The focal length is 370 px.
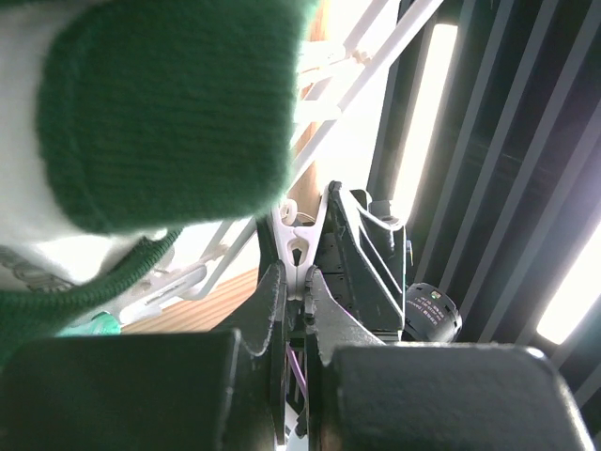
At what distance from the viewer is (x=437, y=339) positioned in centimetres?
29.0

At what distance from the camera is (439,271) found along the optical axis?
2396mm

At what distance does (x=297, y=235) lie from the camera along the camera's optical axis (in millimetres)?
179

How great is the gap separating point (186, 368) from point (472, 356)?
0.028 meters

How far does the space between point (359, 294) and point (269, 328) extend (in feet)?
0.340

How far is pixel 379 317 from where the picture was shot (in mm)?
186

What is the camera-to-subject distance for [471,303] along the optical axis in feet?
7.245

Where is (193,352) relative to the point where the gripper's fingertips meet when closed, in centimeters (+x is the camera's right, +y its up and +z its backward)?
(-1.0, 0.6, 11.0)

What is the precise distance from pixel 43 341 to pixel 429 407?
3.6cm

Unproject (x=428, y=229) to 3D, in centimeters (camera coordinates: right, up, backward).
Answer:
(80.1, -0.5, -230.9)

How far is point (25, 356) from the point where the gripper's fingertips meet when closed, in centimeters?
11.9

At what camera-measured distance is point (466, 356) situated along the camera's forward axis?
0.108 feet

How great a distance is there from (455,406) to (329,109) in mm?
143

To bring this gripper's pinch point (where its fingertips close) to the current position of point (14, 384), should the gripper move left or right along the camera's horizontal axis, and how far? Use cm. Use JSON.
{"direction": "left", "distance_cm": 2.2}

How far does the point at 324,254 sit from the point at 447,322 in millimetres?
138

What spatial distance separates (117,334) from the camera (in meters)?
0.034

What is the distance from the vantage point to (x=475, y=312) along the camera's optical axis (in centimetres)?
225.2

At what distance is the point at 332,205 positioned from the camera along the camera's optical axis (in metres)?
0.162

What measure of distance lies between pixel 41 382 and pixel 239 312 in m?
0.064

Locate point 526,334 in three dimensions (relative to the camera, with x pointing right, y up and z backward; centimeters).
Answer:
(123.4, -58.3, -199.2)

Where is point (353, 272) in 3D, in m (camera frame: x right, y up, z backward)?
(0.025, -0.021, -0.175)
